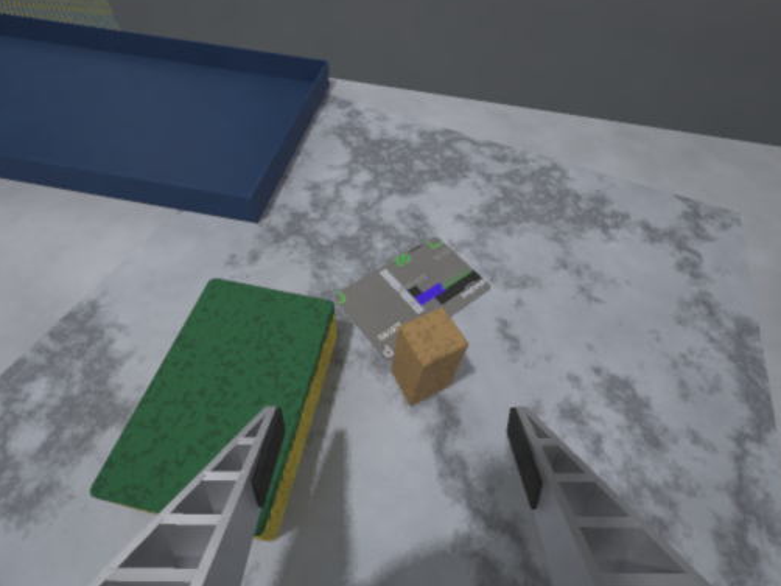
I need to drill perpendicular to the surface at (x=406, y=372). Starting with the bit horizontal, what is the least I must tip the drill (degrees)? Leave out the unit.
0
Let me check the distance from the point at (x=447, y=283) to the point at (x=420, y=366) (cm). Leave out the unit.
9.5
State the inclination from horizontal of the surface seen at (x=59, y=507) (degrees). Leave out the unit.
0
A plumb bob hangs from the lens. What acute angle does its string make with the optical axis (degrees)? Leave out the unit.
34
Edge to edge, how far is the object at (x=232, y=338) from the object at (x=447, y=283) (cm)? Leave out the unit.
1.3
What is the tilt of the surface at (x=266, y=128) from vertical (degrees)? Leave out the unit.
90
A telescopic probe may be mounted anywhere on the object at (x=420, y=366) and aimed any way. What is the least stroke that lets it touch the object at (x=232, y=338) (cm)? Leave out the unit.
3.4
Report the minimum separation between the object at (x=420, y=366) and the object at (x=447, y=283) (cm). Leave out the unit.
0.7
